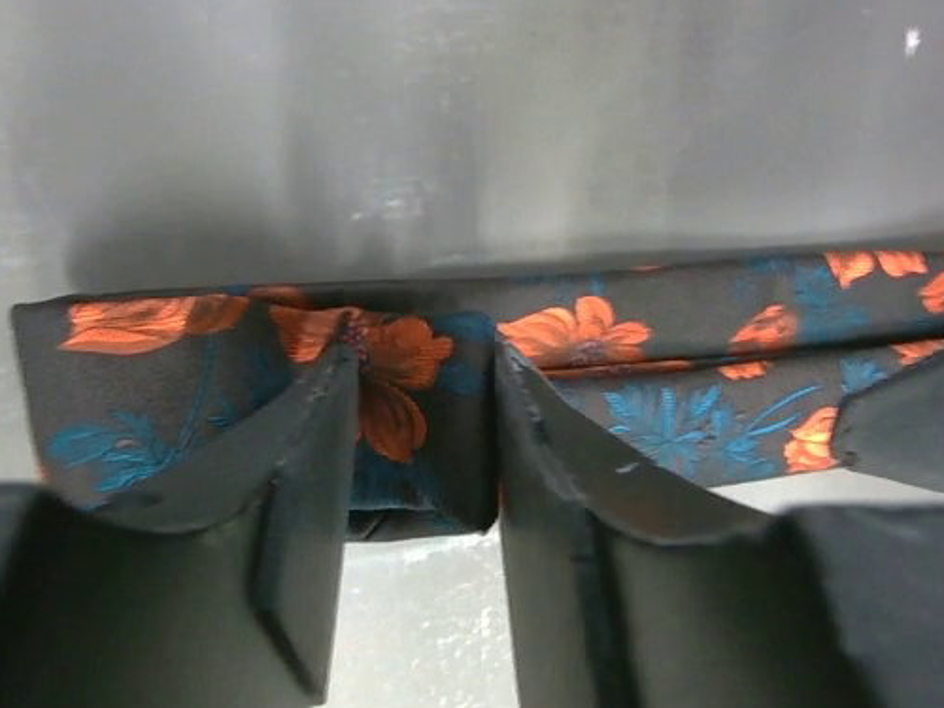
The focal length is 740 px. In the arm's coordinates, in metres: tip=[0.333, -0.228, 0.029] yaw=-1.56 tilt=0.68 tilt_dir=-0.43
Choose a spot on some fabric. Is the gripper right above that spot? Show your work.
Fabric: pixel (720, 365)
Spot straight below the gripper: (418, 362)
Offset right in the image: about 0.081 m
Offset up in the image: about -0.015 m
Image right, in the arm's axes = (cos(yaw), sin(yaw)) = (cos(-1.56), sin(-1.56)) = (0.011, -1.000)
Image up, in the arm's axes = (-sin(yaw), cos(yaw)) = (1.000, 0.011)
Move = offset right * image right + offset up * image up = 0.081 * (0.011, -1.000) + (-0.015) * (1.000, 0.011) = (-0.014, -0.081) m
New position = tip + move = (0.333, -0.228) + (-0.014, -0.081) = (0.319, -0.309) m
Distance to move = sqrt((-0.014)^2 + (-0.081)^2) = 0.082 m
Lined up (within 0.02 m)? 0.082 >= 0.02, so no
